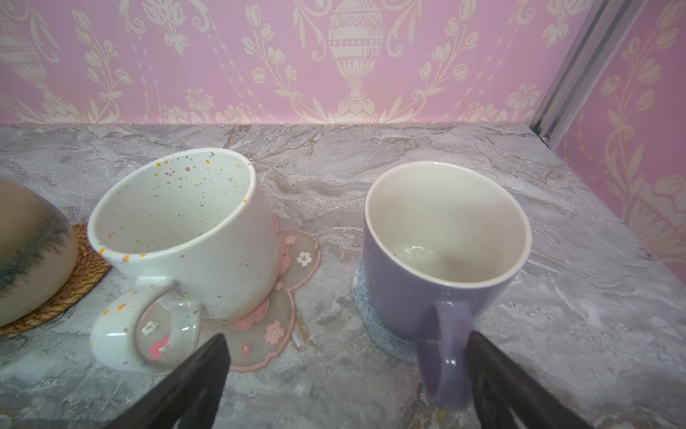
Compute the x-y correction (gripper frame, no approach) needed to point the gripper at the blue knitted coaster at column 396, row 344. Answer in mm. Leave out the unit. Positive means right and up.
37, -69
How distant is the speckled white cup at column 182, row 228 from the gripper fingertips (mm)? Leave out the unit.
169
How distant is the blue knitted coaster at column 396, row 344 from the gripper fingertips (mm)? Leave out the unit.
94
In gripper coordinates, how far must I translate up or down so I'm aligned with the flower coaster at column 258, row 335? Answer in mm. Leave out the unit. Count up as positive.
-70
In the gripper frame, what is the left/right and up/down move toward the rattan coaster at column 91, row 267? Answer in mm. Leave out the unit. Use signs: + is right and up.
-235, -55
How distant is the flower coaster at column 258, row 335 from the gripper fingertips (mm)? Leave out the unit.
112
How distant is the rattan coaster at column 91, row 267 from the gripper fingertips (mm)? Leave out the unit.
266
